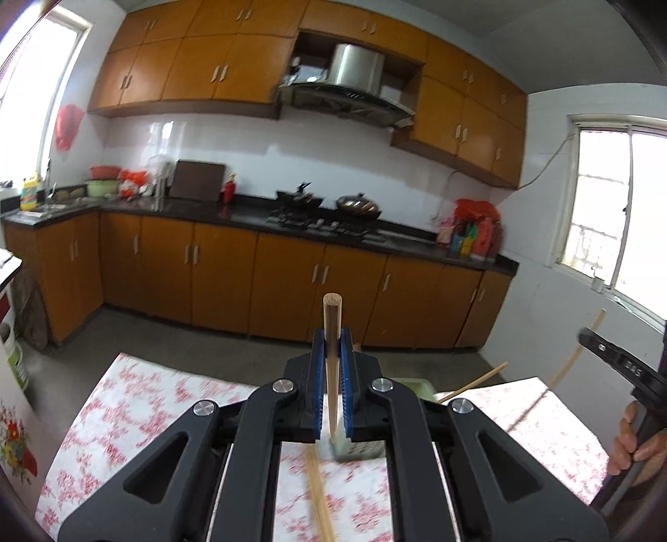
(1) Which has the larger depth value, the spot at column 134, row 336 or the spot at column 199, row 381? Answer in JSON.
Solution: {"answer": "spot at column 134, row 336"}
(2) In this picture, how far from the camera is the spot at column 352, row 186 (m)? Answer in JSON.
Solution: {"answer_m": 1.86}
(3) Give the depth of the spot at column 211, row 313 relative to the camera. (in m) Answer in JSON.
Solution: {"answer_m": 1.43}
(4) how far away is the spot at column 211, row 313 from the spot at column 220, row 76
(in m) Answer in JSON.
Solution: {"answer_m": 1.48}
(5) Between the spot at column 282, row 209 and the spot at column 134, row 336, what's the distance (m)? Answer in JSON.
Solution: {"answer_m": 1.28}
